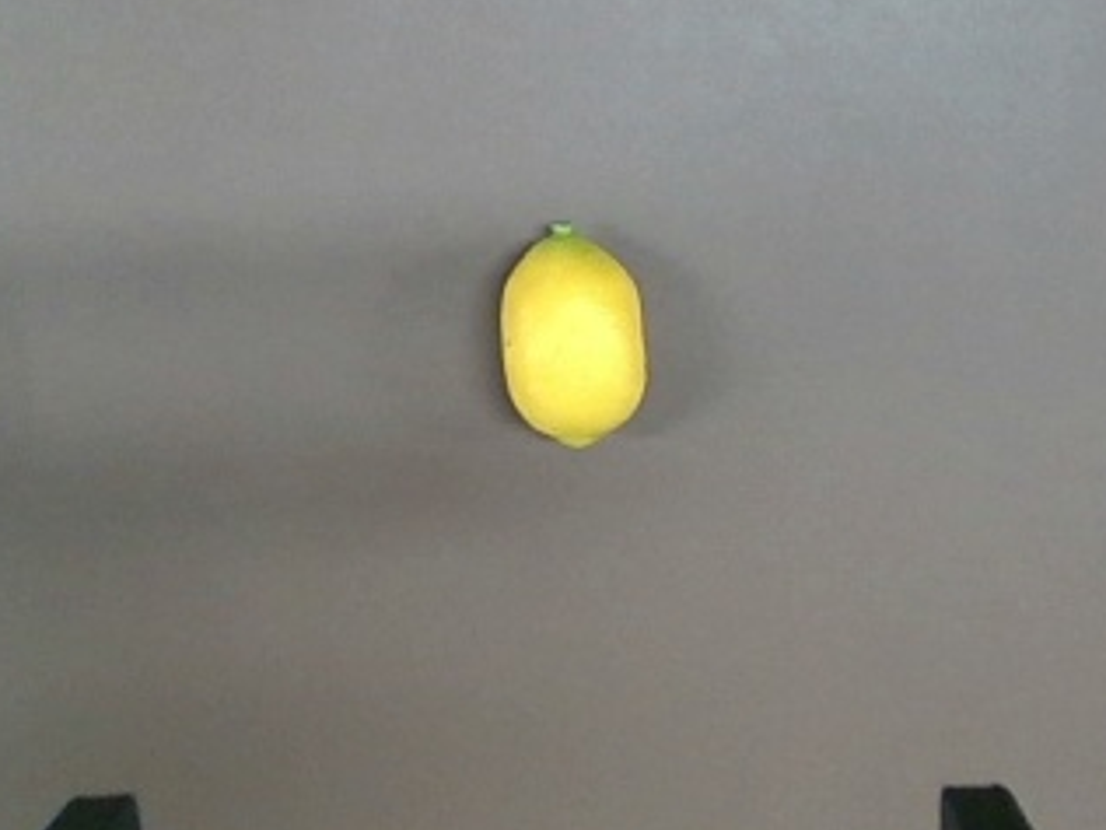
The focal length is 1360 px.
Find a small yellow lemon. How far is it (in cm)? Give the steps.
Location: (572, 337)
Edge pixels: (574, 225), (574, 446)
Size in pixels = 446 - 225 = 221 px
True size ~ 9.3 cm
Depth = focal length * true size / size in pixels = 1360 * 9.3 / 221 = 57.2 cm
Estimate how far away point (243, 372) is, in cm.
60.7
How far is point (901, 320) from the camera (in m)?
0.607
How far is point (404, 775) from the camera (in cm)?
64.1
